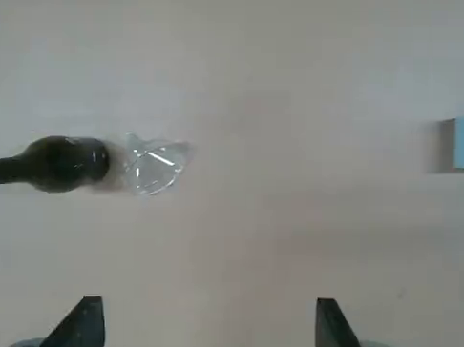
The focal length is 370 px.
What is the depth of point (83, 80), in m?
0.657
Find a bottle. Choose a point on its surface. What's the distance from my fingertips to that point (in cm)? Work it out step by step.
Where the fingertips would meet: pixel (212, 304), depth ≈ 15.6 cm
Bottle: pixel (56, 164), depth ≈ 50.7 cm
Ahead = object depth − fingertip depth = 50.7 − 15.6 = 35.1 cm
Right of the fingertips ≈ -23.2 cm
Down from the fingertips ≈ -7.8 cm
Total distance = √(ahead² + right² + down²) = √(35.1² + (-23.2)² + (-7.8)²) = 42.8 cm
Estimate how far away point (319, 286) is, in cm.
69.5
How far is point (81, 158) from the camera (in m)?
0.557
